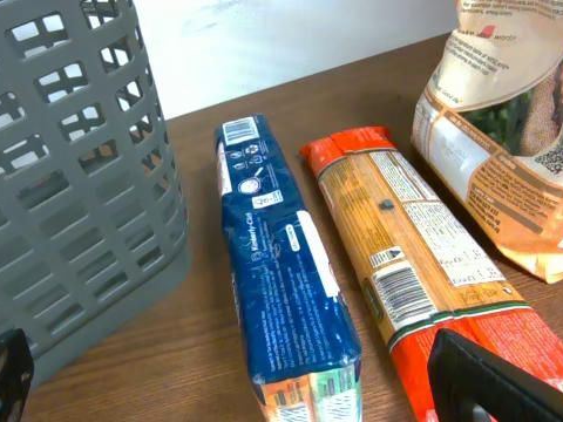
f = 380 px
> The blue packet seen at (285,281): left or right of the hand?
Right.
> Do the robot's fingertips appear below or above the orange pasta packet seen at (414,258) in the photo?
Below.
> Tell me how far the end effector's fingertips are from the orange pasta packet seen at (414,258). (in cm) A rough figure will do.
20 centimeters.
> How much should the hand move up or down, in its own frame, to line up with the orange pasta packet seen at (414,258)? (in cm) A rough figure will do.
6 centimeters down.
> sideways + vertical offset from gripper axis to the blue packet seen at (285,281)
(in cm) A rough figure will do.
3 centimeters right, then 5 centimeters down.
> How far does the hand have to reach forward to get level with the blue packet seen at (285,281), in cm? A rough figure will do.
11 centimeters.
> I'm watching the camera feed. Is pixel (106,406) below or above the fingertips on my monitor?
Below.
